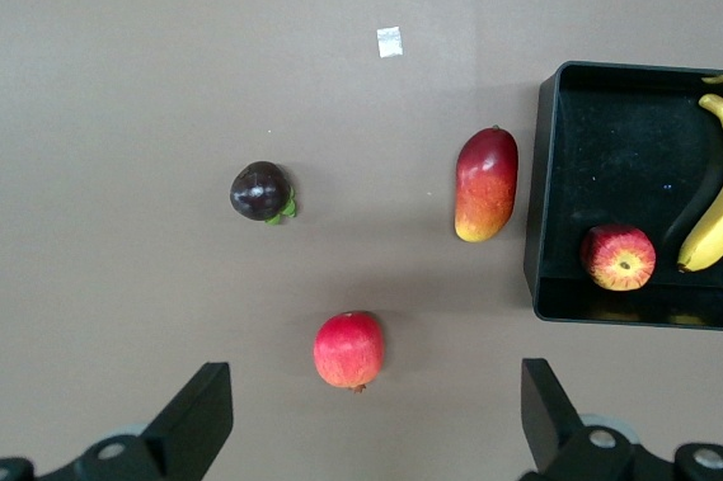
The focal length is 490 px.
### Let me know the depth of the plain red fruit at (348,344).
20.2 inches

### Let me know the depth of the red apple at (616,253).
19.4 inches

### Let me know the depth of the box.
21.2 inches

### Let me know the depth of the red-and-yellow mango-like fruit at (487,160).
19.2 inches

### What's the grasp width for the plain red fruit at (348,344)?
3.0 inches

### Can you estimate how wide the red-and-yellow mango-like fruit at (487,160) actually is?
2.3 inches

